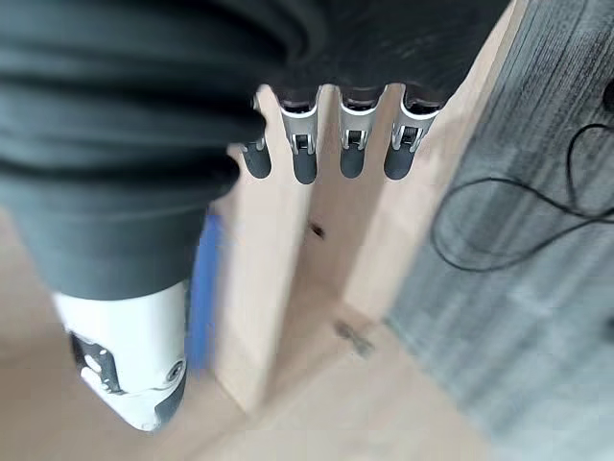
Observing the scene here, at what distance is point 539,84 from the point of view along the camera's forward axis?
49.4 cm

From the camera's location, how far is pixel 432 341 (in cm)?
75.7

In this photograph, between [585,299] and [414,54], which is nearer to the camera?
[414,54]

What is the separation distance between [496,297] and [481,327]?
0.081 m

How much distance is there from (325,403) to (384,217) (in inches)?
15.78

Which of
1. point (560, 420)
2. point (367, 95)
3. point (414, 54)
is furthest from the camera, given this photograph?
point (560, 420)

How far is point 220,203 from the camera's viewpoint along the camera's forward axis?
410mm

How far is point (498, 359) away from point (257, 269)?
1.969 ft

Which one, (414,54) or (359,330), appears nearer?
(414,54)

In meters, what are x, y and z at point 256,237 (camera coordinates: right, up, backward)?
(-0.045, 0.009, -0.382)

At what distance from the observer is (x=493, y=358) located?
666mm

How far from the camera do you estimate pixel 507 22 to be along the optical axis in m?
0.458

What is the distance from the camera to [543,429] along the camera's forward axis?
0.629m

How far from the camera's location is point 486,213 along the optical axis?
0.601m

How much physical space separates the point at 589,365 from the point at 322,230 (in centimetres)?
58.8

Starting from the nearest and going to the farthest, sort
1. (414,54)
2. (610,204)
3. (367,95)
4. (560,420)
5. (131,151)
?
(131,151) < (414,54) < (367,95) < (610,204) < (560,420)

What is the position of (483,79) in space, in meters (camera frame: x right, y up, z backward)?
(0.312, 0.271, -0.494)

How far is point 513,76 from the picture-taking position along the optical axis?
0.514 meters

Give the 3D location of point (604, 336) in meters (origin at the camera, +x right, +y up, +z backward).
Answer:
(0.549, -0.161, -0.521)

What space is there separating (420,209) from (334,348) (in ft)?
1.146

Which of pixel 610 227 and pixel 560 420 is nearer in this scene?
pixel 610 227

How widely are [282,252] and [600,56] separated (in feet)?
1.829

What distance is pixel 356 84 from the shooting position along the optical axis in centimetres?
8.1
